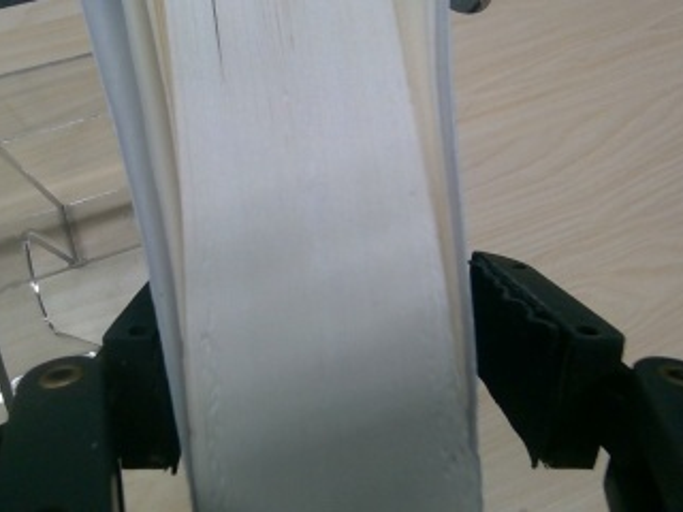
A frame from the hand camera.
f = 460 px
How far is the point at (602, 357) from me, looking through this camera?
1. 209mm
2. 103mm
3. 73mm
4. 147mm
3
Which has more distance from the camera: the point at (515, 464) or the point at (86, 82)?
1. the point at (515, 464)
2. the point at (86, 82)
1
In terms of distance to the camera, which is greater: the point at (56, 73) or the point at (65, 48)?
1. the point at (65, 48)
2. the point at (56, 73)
1
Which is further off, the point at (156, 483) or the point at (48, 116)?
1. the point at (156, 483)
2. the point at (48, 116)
1
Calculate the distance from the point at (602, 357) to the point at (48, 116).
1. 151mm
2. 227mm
2
